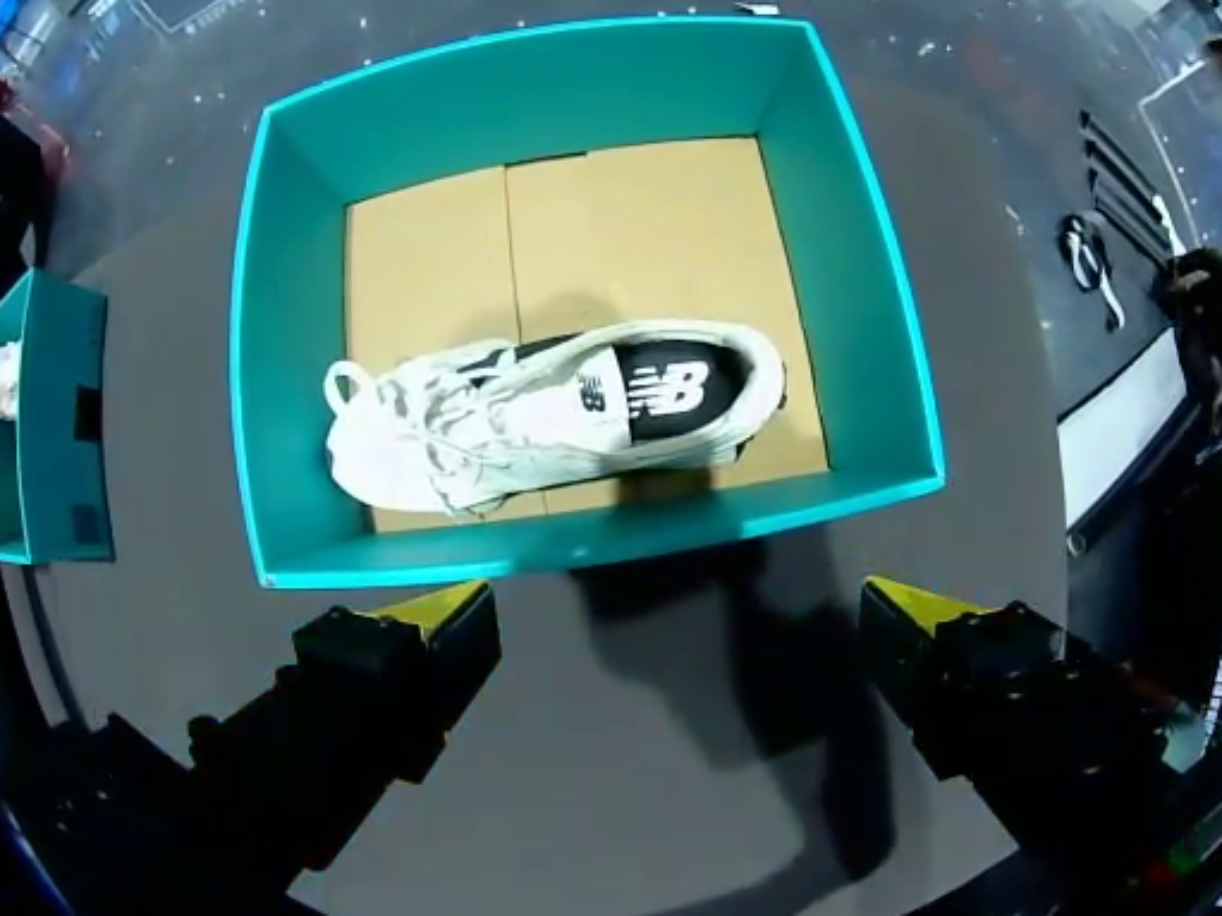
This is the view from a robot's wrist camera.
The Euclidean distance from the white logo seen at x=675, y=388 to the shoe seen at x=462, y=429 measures 12.8 cm.
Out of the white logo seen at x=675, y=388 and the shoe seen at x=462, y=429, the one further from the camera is the white logo.
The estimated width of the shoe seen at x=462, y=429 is 7.4 cm.
